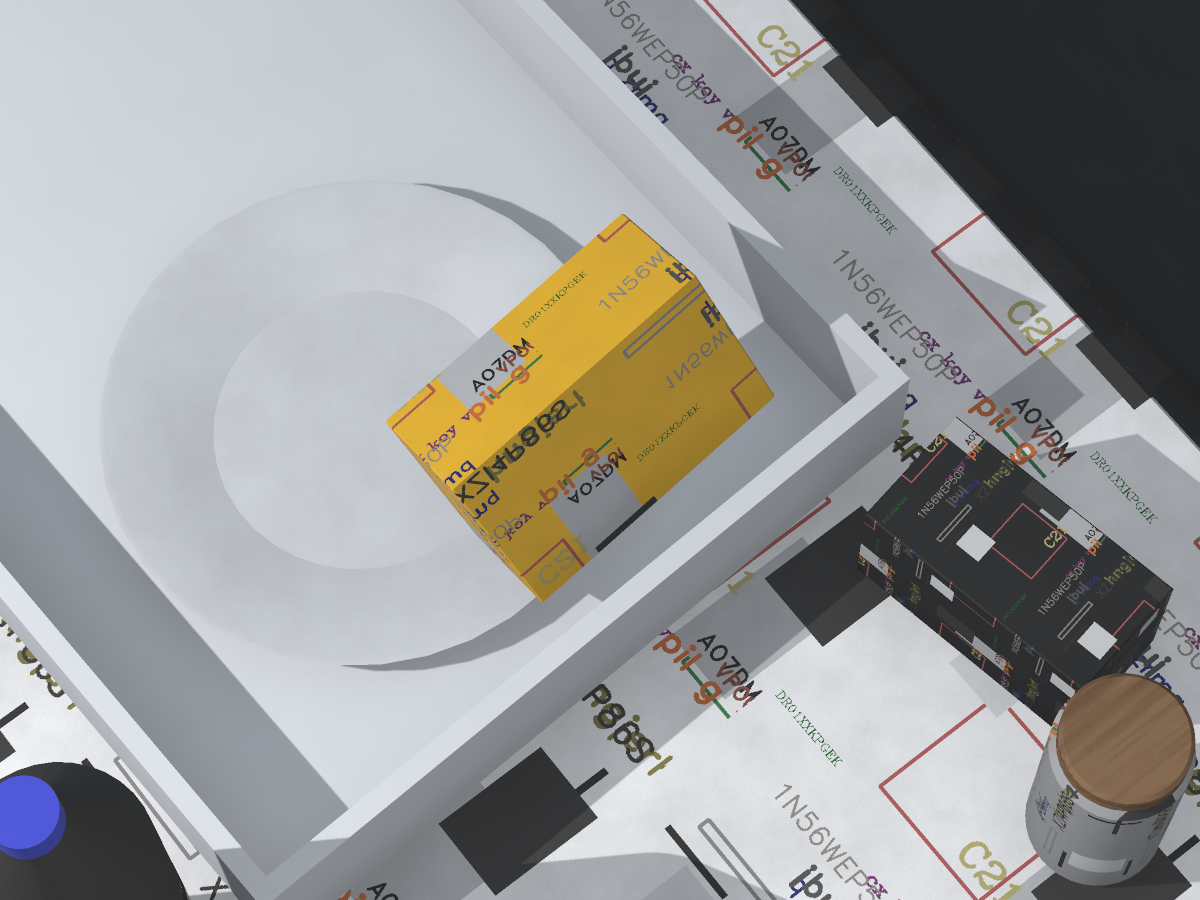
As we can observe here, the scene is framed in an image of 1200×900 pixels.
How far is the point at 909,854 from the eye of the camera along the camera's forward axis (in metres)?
1.721

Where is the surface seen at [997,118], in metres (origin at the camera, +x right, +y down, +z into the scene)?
(0.301, -0.251, 2.717)

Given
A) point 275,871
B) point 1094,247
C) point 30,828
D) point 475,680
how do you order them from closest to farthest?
point 30,828 → point 275,871 → point 475,680 → point 1094,247

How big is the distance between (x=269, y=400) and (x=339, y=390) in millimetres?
36

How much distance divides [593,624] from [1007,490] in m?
0.207

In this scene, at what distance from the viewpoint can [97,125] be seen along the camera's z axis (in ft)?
6.131

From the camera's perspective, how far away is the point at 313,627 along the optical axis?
1.749 m

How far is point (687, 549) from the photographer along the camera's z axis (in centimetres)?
170.0

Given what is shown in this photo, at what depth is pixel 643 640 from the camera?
175.1 cm

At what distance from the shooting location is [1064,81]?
8.421ft

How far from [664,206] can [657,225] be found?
1.4 centimetres

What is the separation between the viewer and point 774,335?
1818mm

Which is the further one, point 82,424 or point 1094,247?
point 1094,247

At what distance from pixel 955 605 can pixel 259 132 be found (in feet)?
1.475

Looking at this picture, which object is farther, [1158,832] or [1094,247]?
[1094,247]

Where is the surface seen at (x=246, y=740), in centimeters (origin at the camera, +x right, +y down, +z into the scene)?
(-17.2, 14.1, 174.4)

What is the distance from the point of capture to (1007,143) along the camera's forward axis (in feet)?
8.959
